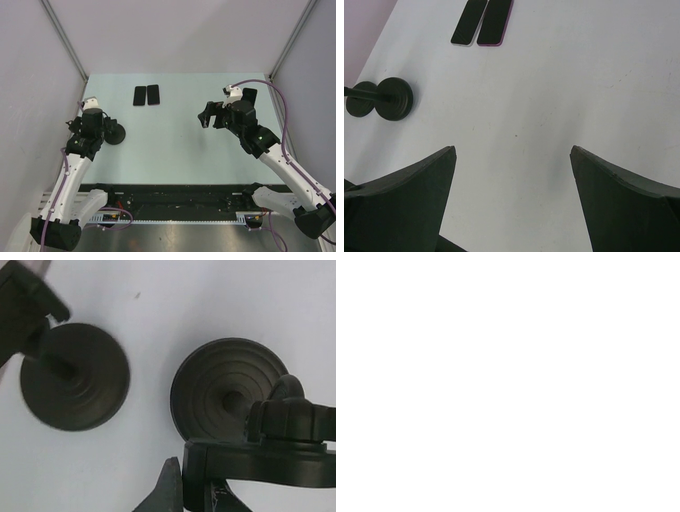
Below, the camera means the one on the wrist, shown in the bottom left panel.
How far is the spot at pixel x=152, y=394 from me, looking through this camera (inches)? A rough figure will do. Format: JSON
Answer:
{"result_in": 14}
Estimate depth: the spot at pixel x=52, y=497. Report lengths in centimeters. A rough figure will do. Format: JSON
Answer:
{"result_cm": 35}
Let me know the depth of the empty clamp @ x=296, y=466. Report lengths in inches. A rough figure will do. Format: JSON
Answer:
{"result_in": 4}
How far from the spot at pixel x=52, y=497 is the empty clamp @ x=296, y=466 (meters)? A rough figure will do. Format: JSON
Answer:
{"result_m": 0.31}
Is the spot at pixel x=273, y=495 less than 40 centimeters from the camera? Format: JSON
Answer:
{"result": true}
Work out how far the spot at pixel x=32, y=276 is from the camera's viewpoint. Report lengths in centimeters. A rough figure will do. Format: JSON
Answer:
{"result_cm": 18}
